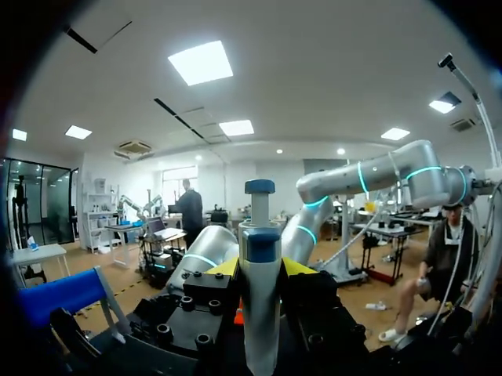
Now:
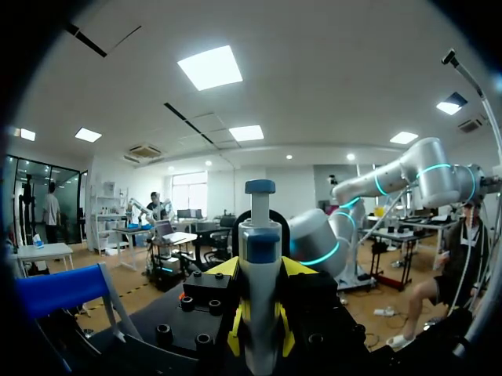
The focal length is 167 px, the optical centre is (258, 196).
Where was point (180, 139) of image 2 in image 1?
[170, 135]
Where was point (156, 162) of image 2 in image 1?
[146, 158]
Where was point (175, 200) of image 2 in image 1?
[165, 195]
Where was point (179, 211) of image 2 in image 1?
[169, 207]
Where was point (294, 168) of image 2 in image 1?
[284, 162]
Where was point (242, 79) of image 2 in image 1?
[233, 74]
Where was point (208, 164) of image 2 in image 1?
[198, 158]
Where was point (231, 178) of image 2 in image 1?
[221, 172]
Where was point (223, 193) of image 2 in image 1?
[214, 188]
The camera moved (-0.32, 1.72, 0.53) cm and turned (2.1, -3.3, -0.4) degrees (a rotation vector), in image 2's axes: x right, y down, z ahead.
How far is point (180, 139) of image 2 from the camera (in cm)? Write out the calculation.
In image 1: (170, 135)
Lens distortion: too large to triangulate
Estimated depth ≈ 313.5 cm
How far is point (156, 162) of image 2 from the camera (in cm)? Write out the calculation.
In image 1: (146, 158)
Lens distortion: too large to triangulate
Estimated depth ≈ 411.7 cm
